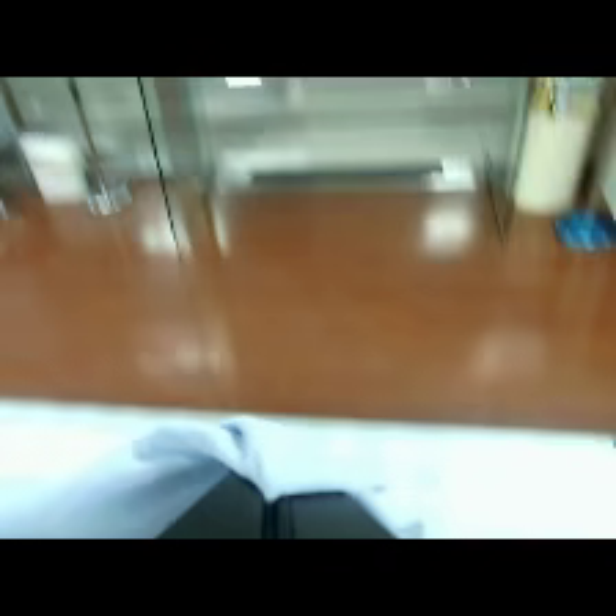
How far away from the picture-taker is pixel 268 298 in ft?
3.309

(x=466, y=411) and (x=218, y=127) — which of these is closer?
(x=466, y=411)

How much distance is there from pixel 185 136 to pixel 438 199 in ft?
1.674

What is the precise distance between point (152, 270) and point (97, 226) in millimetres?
209

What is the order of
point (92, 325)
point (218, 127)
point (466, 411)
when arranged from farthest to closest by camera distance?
point (218, 127), point (92, 325), point (466, 411)

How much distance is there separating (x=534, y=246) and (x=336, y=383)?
460 millimetres

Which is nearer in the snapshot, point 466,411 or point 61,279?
point 466,411

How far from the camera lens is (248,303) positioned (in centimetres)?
100.3

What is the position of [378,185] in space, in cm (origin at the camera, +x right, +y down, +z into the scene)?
(22.3, -31.8, 126.6)

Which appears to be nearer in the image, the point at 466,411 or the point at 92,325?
the point at 466,411

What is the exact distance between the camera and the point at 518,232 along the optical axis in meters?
1.088

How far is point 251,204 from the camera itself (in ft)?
4.073

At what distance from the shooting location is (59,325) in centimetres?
100.3

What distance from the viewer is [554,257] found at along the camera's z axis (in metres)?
1.026

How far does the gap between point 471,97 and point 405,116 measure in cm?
11.9

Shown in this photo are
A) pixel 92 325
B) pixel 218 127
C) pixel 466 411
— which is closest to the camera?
pixel 466 411

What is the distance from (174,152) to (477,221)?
609mm

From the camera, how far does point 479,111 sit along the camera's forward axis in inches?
45.48

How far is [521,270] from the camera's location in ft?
3.301

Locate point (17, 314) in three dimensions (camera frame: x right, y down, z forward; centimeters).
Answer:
(-40.8, -4.7, 103.4)

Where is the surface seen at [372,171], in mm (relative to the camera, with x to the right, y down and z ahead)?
(213, -348, 1273)

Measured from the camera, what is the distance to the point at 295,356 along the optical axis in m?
0.903

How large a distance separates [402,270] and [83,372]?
0.528 metres
